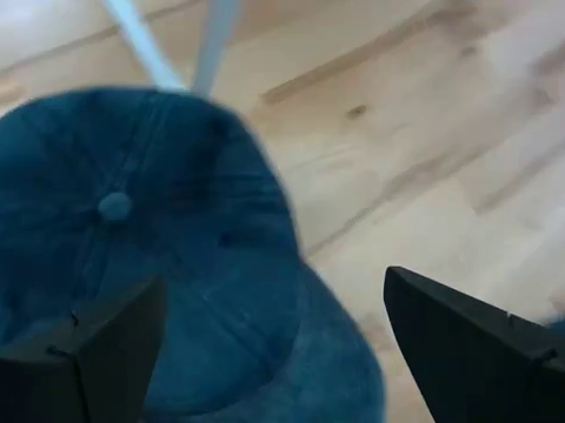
Should you shift left or right to be lined up with the dark blue hat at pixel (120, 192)?
Left.
How far past the fingertips, in the pointing direction, is the dark blue hat? A rough figure will do.
110 millimeters.
